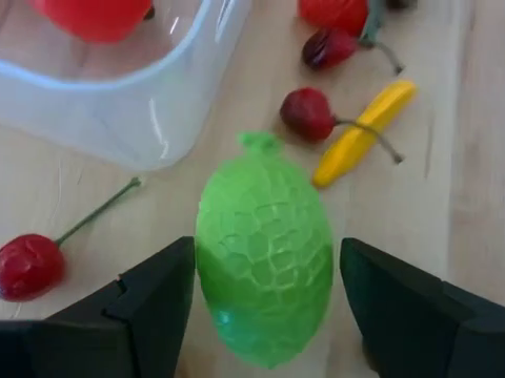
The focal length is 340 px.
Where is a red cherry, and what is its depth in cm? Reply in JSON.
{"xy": [25, 271], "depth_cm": 11.7}
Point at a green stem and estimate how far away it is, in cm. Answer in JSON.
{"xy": [135, 183], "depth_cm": 14.5}
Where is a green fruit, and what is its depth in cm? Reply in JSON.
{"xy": [263, 240], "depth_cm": 9.4}
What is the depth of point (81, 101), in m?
0.153
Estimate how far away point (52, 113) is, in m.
0.151
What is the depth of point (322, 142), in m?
0.155
